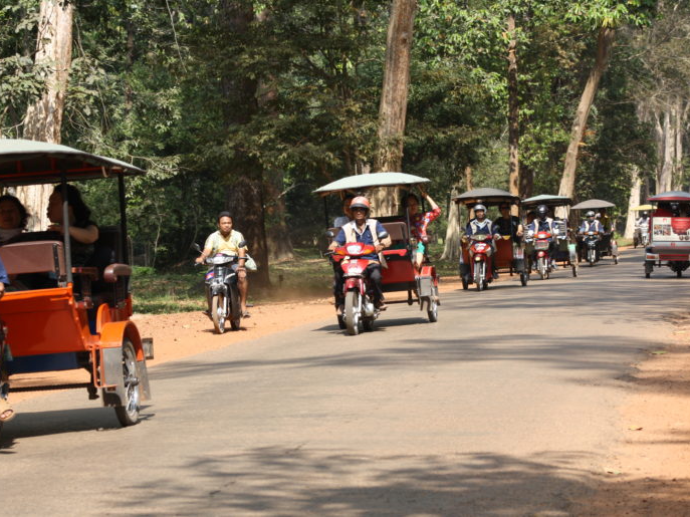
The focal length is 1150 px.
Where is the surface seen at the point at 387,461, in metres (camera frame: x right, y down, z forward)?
(0.28, 1.33, 7.53)

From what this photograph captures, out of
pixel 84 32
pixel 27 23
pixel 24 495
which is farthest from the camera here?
pixel 84 32

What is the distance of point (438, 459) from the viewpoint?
7587 millimetres

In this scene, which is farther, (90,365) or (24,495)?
(90,365)

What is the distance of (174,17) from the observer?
32677mm

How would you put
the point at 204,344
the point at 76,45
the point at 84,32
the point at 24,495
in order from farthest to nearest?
the point at 84,32 > the point at 76,45 > the point at 204,344 > the point at 24,495

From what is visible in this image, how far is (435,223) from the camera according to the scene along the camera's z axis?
78639 millimetres

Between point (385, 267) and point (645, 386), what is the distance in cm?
695

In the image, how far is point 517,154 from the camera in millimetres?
43890

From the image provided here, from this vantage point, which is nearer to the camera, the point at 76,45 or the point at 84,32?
the point at 76,45

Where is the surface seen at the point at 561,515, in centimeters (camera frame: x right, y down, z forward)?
(115, 137, 610)

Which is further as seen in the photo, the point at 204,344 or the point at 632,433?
the point at 204,344

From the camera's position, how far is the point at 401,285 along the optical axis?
19049 millimetres

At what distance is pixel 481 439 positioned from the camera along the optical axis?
8307 mm

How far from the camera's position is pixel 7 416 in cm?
849

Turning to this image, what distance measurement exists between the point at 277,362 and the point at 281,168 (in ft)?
49.6

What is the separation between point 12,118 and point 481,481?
2232 cm

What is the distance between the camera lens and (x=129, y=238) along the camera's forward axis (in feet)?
35.7

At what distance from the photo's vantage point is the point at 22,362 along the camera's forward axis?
30.7ft

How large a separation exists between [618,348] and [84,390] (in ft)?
21.3

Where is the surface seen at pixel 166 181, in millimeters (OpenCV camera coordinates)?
(-7216, -3121, 46297)

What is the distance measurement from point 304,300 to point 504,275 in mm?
10611

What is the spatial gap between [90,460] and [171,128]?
34.4 meters
